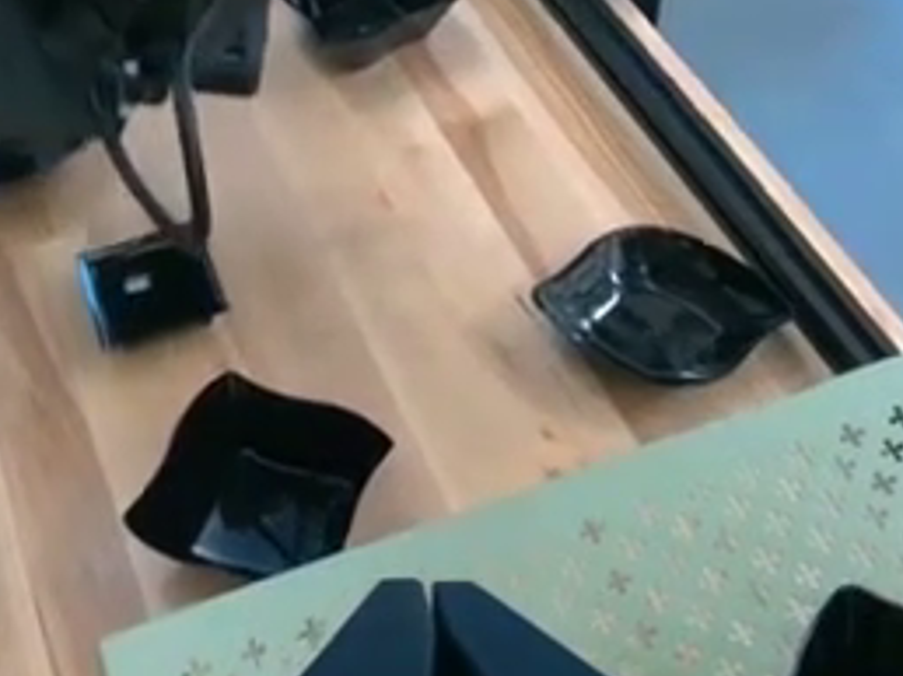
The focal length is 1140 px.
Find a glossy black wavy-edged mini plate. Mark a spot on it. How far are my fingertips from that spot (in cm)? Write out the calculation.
Where the fingertips would meet: pixel (445, 622), depth: about 10.9 cm
Glossy black wavy-edged mini plate: pixel (246, 509), depth: about 45.6 cm
Ahead = object depth - fingertip depth = 45.6 - 10.9 = 34.7 cm
Right of the fingertips: about -4.6 cm
Down from the fingertips: about 1.4 cm
Distance = sqrt(ahead^2 + right^2 + down^2) = sqrt(34.7^2 + (-4.6)^2 + 1.4^2) = 35.0 cm
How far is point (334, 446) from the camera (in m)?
0.468
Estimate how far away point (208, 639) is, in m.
0.298
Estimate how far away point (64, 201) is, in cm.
60.3
